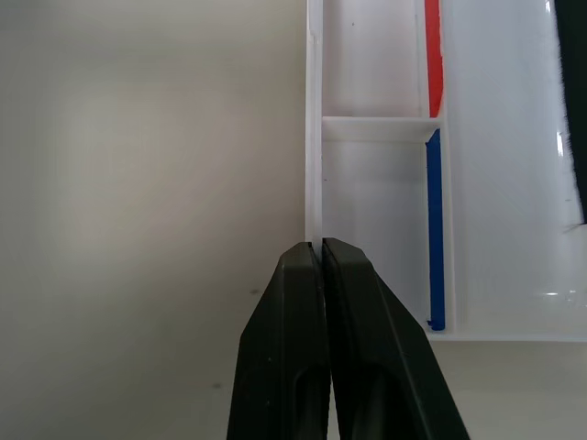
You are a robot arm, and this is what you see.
1. What's the camera's distance to the spot at 148,19?
(A) 7 centimeters
(B) 13 centimeters
(C) 2 centimeters
(D) 4 centimeters
(B) 13 centimeters
2. How far would I have to move to get from the spot at 549,178 to the spot at 148,19 in a straight line?
(A) 24 centimeters
(B) 15 centimeters
(B) 15 centimeters
3. Report the depth value at the spot at 359,60.
(A) 7 centimeters
(B) 4 centimeters
(C) 12 centimeters
(D) 3 centimeters
(C) 12 centimeters
